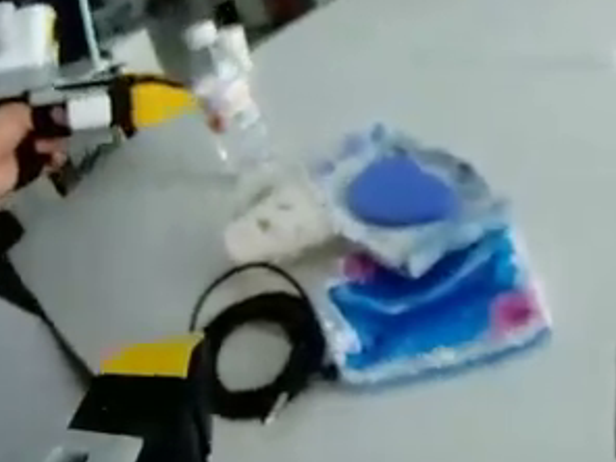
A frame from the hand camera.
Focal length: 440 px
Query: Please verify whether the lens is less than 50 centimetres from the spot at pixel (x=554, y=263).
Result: Yes.
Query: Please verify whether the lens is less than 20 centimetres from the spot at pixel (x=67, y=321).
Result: No.
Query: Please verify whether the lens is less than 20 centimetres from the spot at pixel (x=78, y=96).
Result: No.
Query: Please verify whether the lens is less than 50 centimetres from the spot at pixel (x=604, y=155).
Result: Yes.
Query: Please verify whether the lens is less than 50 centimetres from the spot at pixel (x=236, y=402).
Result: Yes.
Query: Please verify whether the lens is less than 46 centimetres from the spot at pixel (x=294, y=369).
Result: Yes.
